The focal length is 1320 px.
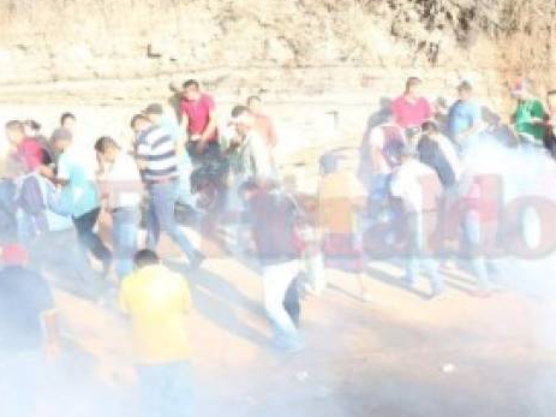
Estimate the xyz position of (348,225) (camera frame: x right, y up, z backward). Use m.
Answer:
(0.69, -0.16, -12.92)

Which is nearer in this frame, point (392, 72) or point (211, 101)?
point (211, 101)

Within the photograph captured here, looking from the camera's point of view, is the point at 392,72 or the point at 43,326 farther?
the point at 392,72

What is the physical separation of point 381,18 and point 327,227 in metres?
7.46

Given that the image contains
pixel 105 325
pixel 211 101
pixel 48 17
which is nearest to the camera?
pixel 105 325

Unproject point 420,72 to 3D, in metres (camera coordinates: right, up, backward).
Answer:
(2.11, 2.00, -19.46)

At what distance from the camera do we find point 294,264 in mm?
10804

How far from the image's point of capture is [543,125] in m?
15.2

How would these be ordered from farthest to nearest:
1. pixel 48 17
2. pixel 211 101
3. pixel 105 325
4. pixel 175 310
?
pixel 48 17
pixel 211 101
pixel 105 325
pixel 175 310

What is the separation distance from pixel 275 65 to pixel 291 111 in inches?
30.6

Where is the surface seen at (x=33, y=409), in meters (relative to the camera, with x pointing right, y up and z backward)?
(-1.70, -1.39, -9.24)

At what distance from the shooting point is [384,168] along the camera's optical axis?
13.3m

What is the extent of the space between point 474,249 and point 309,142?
599 cm

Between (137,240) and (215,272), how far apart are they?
4.13ft

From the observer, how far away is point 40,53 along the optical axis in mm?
18258

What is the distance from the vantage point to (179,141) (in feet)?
44.3

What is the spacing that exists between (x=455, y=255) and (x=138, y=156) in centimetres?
339

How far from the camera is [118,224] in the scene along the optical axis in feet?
38.3

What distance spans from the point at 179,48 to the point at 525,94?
213 inches

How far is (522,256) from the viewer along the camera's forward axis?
43.7 ft

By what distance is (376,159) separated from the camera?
13569 millimetres

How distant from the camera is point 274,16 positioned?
19198 millimetres

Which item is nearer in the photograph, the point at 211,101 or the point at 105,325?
the point at 105,325
